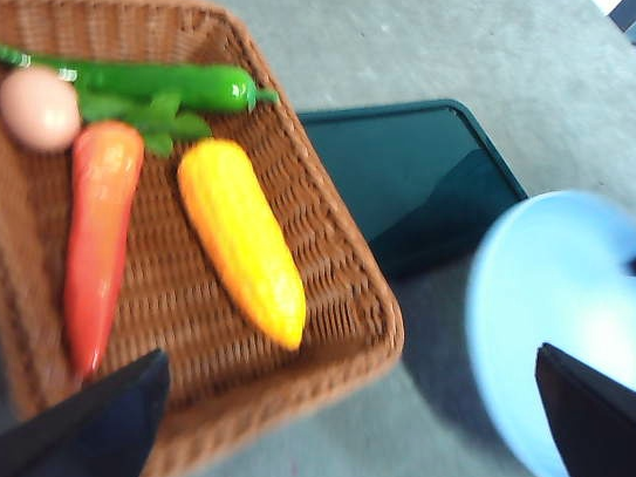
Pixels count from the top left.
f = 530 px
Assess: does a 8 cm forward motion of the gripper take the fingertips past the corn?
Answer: nope
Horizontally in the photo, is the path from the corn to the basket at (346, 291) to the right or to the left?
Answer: right
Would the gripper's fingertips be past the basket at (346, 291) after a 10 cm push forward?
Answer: nope
